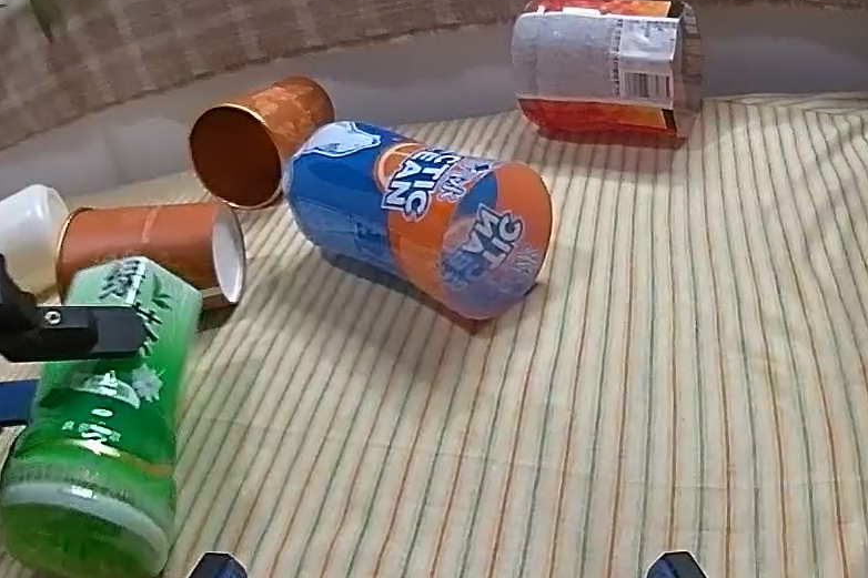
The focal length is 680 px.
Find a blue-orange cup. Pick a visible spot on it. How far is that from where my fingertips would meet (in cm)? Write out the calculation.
Where the fingertips would meet: pixel (453, 571), depth: about 12.9 cm
Blue-orange cup: pixel (457, 224), depth: about 24.6 cm
Forward = object depth - fingertip depth = 24.6 - 12.9 = 11.7 cm
Right of the fingertips: about 0.2 cm
Down from the fingertips: about -9.5 cm
Straight-line distance = sqrt(forward^2 + right^2 + down^2) = sqrt(11.7^2 + 0.2^2 + (-9.5)^2) = 15.1 cm
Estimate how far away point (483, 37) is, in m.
0.405
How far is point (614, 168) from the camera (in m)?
0.348
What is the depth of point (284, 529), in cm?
23.0
